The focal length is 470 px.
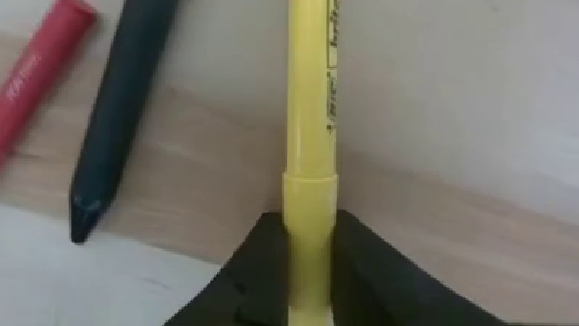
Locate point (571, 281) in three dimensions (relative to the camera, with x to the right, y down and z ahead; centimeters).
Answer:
(6.8, 2.9, 11.8)

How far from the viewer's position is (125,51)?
3.33 inches

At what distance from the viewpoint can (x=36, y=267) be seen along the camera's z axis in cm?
10.3

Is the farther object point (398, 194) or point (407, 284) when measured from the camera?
point (398, 194)

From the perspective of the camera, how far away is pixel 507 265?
0.115 metres

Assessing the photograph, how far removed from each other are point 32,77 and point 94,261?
0.141ft

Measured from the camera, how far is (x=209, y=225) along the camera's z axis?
104mm

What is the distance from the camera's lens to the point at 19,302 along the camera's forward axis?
10.6 cm

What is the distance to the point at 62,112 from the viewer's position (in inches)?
3.62

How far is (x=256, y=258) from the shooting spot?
0.264 feet

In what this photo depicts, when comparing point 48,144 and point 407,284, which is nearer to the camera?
point 407,284

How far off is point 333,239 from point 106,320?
0.194 feet

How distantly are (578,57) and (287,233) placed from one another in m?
0.070

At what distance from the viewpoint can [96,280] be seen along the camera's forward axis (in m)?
0.106

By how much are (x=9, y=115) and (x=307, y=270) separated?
66 millimetres

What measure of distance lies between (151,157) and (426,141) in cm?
5.9

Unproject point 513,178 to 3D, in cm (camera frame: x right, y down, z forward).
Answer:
(4.9, 0.3, 10.7)

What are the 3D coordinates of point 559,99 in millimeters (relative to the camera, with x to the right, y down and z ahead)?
(57, -13, 102)

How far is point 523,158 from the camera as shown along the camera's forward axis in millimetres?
106

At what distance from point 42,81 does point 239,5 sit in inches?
1.62

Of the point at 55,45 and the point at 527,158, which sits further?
the point at 527,158
